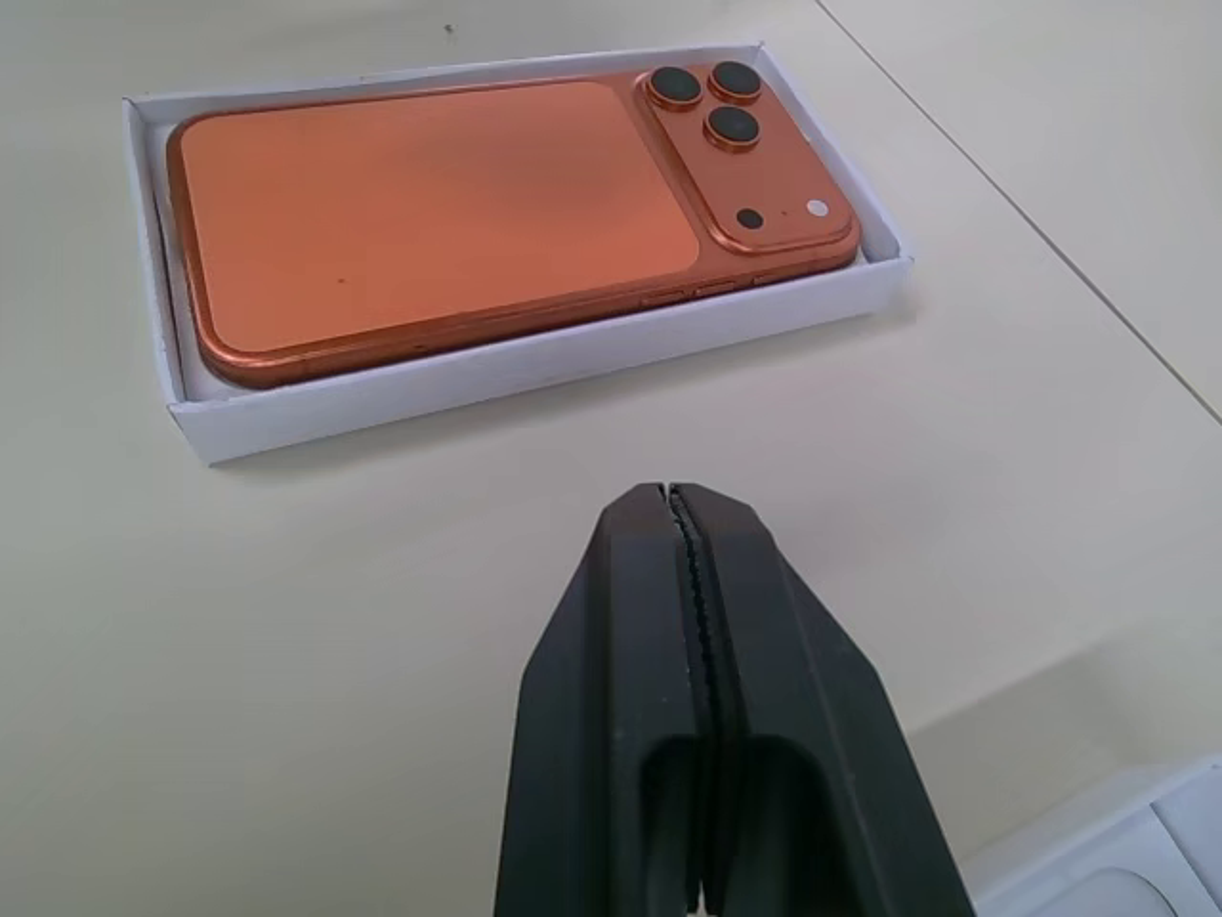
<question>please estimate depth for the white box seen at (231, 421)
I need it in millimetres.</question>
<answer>157</answer>
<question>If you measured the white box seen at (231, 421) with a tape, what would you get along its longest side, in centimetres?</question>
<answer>19</answer>
